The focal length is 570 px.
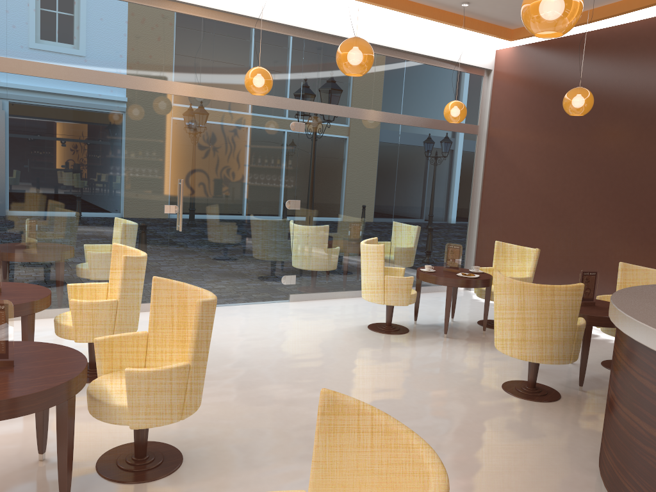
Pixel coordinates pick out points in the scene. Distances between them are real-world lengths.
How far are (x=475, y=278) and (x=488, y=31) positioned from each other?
3.87 meters

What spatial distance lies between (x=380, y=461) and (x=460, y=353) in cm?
426

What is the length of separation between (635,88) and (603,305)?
3.14m

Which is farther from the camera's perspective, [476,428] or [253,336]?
[253,336]

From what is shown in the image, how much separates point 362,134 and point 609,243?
11.4ft

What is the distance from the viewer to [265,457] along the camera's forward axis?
135 inches

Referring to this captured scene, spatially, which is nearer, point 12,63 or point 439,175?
point 12,63

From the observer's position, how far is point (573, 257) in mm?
7635

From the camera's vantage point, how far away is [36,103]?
5734mm

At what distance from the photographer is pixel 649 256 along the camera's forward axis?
668 centimetres

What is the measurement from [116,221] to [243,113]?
1.96 metres

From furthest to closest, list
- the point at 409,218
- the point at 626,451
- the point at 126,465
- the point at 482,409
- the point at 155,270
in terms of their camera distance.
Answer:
1. the point at 409,218
2. the point at 155,270
3. the point at 482,409
4. the point at 126,465
5. the point at 626,451

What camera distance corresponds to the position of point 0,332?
108 inches

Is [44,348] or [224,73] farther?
[224,73]

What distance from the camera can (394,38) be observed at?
778 cm

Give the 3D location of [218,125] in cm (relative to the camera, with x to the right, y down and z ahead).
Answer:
(-130, -143, 675)

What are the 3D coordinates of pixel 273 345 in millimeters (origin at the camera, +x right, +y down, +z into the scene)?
(-538, 989, 5643)

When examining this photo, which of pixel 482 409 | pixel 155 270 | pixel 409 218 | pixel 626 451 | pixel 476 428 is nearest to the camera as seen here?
pixel 626 451

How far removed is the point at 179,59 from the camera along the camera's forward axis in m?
6.41

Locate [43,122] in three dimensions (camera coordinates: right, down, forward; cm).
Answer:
(-290, -126, 579)

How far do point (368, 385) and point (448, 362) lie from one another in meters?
1.12

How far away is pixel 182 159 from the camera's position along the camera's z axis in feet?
21.6

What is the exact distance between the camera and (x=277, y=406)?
4183 mm
